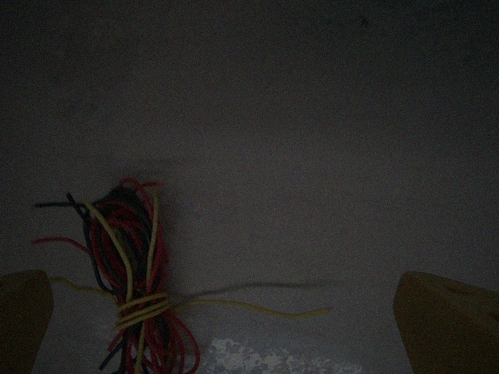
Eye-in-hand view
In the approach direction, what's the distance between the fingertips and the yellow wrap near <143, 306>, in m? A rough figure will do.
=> roughly 0.09 m
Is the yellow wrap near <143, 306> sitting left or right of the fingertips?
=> left
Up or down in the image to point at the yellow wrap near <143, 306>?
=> down
